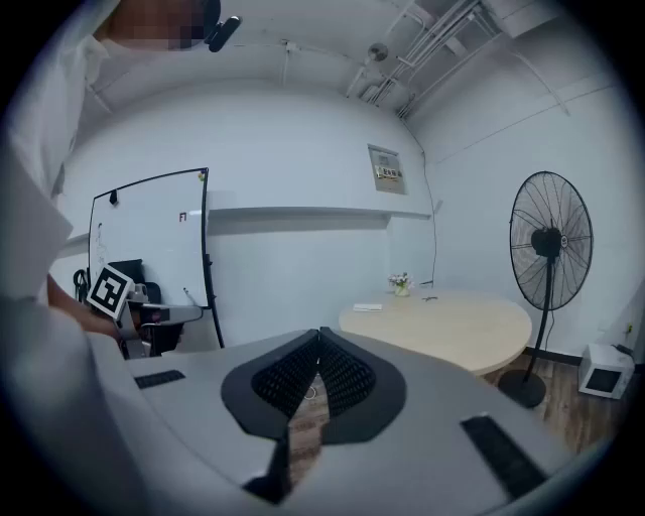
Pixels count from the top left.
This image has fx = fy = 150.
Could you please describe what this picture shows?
A wide-angle gripper camera view shows a white-walled room with a whiteboard, a pale rounded table holding a small pot of flowers, a black standing fan, and a person partly visible on the left.
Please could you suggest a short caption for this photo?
Gripper's fisheye view of a room
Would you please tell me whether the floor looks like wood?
Yes, the floor has a wood-like look.
Between the small plant at column 402, row 284 and point column 414, row 124, which is nearer the lens? Answer in a sentence.
Comparing point column 414, row 124 with the small plant at column 402, row 284, the nearer to the camera is the small plant at column 402, row 284.
